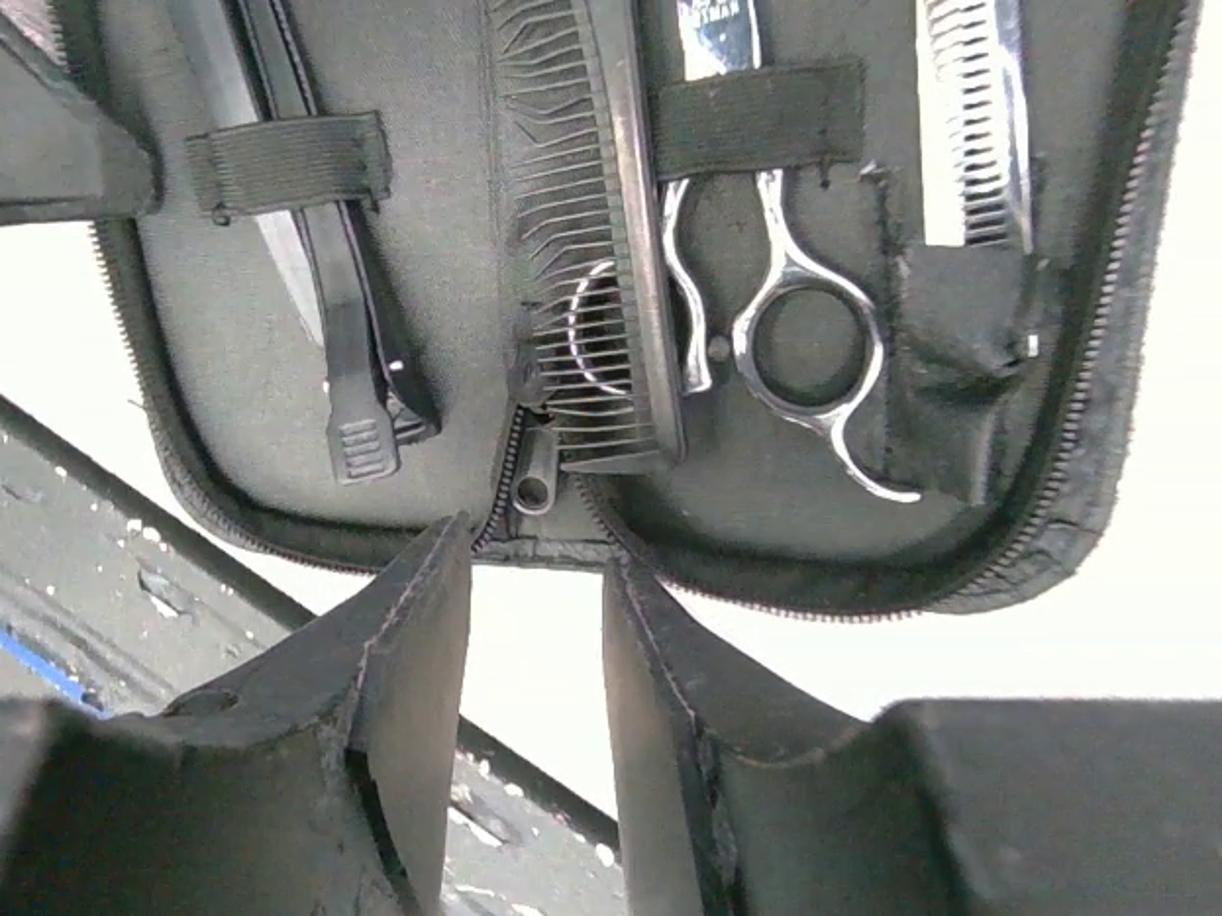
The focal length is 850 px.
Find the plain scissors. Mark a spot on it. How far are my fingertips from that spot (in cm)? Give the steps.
Where the fingertips would meet: pixel (520, 570), depth ≈ 14.9 cm
Plain scissors: pixel (709, 50), depth ≈ 13.8 cm
Forward = object depth - fingertip depth = 13.8 - 14.9 = -1.1 cm
Right of the fingertips ≈ 3.1 cm
Down from the fingertips ≈ -8.6 cm
Total distance = √(forward² + right² + down²) = √((-1.1)² + 3.1² + (-8.6)²) = 9.2 cm
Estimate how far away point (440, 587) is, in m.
0.122
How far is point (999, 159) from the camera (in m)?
0.125
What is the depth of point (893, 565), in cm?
15.4
